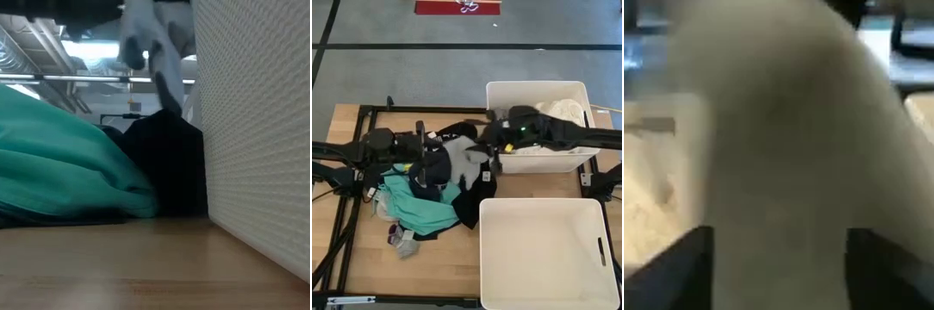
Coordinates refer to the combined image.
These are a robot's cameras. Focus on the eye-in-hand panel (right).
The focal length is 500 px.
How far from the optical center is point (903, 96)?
879mm

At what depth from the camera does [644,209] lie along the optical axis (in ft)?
1.476

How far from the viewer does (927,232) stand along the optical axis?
11.6 centimetres

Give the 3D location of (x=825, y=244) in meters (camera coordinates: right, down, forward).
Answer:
(0.011, 0.022, 0.123)

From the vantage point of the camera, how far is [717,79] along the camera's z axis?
0.123 meters

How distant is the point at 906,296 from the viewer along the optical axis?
7.6 cm

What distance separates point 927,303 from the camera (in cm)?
7.2

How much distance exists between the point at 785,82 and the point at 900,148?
0.101ft

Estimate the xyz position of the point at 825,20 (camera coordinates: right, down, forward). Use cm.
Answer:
(1.0, -3.1, 11.7)

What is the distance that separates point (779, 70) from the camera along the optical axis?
120 millimetres

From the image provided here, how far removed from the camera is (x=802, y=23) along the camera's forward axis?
11.6 cm

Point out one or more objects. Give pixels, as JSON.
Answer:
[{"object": "grey garment", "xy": [794, 114]}]
